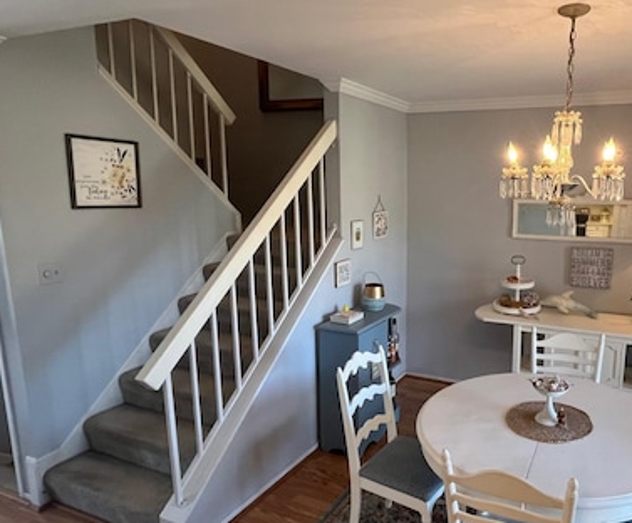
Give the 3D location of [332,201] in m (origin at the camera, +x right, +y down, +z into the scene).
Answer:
(0.14, -0.41, 3.44)

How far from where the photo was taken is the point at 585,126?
348cm

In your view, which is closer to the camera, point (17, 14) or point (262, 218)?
point (17, 14)

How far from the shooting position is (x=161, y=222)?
353cm

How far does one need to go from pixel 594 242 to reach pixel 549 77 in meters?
1.32

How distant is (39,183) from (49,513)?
5.73 feet

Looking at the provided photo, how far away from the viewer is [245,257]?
2.63 meters

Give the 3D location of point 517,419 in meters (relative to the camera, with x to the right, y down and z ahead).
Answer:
(0.89, 0.69, 2.07)

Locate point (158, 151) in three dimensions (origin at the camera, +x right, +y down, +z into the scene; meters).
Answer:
(-1.01, -0.72, 3.47)

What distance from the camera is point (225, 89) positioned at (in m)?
4.90

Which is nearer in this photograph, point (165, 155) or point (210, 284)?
point (210, 284)

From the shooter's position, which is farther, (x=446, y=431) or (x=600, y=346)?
(x=600, y=346)

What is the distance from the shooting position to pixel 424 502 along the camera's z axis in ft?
6.83

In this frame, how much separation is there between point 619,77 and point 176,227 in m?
3.08

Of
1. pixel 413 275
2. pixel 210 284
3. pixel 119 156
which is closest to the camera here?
pixel 210 284

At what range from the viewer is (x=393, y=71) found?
2992mm

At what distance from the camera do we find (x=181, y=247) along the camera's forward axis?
3.68 metres

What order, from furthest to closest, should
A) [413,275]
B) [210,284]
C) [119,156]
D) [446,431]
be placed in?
[413,275] > [119,156] > [210,284] > [446,431]

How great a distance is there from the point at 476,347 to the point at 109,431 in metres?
2.77

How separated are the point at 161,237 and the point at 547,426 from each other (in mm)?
2668

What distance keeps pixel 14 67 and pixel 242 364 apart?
1928 mm

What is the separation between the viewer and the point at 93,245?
3119 mm

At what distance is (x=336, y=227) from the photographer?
11.3 ft
